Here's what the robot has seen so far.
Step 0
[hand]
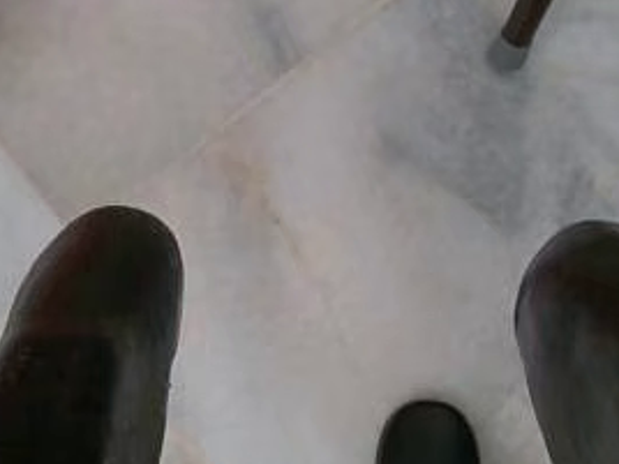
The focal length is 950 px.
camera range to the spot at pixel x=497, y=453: 645 millimetres
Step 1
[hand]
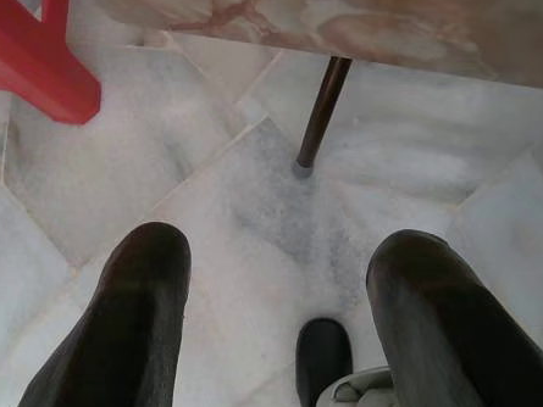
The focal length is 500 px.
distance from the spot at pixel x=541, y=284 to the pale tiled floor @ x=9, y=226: 722 millimetres
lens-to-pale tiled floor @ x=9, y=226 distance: 676 millimetres
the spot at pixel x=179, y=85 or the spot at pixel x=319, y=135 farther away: the spot at pixel x=179, y=85
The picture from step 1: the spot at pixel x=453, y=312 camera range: 73 millimetres
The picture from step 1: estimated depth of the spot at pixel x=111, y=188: 675 millimetres
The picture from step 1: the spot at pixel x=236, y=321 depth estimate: 647 millimetres
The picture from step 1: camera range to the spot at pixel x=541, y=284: 645 millimetres
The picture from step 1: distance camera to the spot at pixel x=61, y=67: 597 millimetres
